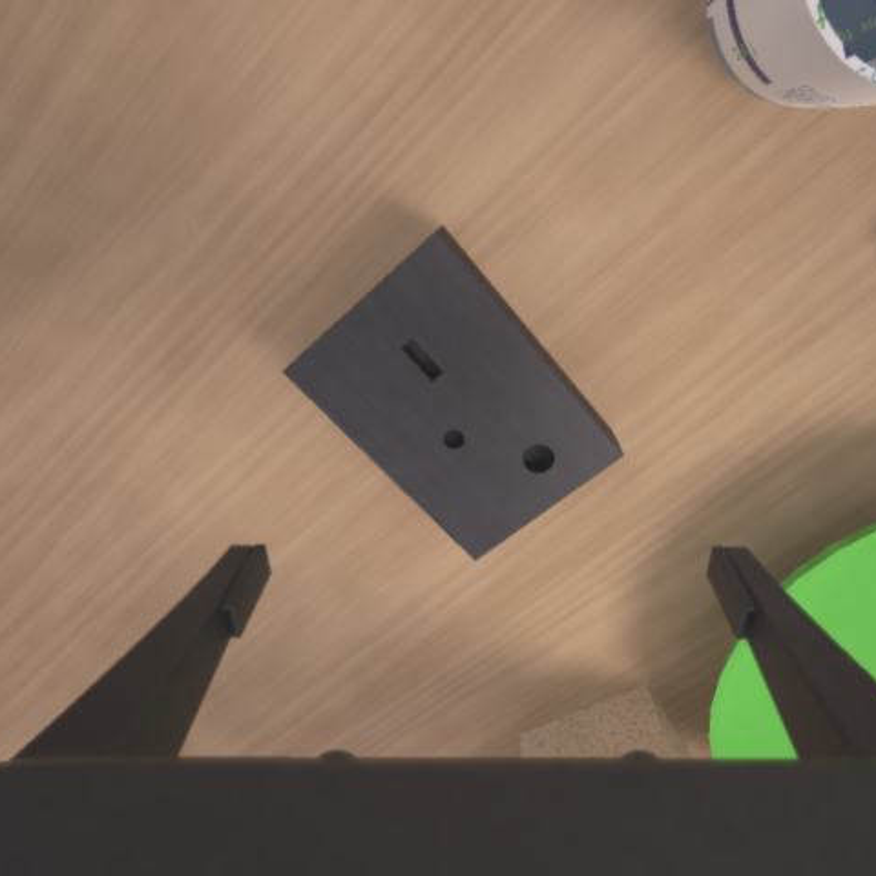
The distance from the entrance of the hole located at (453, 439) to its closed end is 5 millimetres.
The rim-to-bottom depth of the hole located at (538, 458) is 7 millimetres.
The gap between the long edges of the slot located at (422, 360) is 4 millimetres.
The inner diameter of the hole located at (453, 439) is 7 millimetres.
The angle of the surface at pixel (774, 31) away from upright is 1 degree.
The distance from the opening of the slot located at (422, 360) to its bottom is 7 millimetres.
